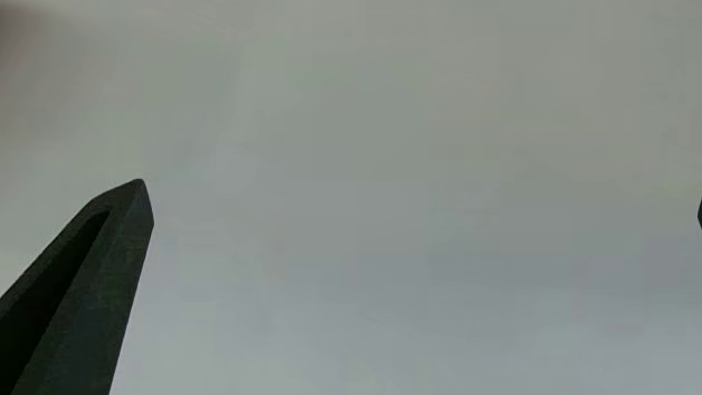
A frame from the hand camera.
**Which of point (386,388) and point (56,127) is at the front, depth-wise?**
Point (386,388).

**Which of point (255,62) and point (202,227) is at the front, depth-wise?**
Point (202,227).

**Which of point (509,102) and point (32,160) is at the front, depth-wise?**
Point (32,160).

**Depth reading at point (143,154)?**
About 42.1 centimeters.

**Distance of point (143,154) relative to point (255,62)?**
About 12.6 centimeters.

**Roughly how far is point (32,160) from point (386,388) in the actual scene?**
About 23.7 centimeters.

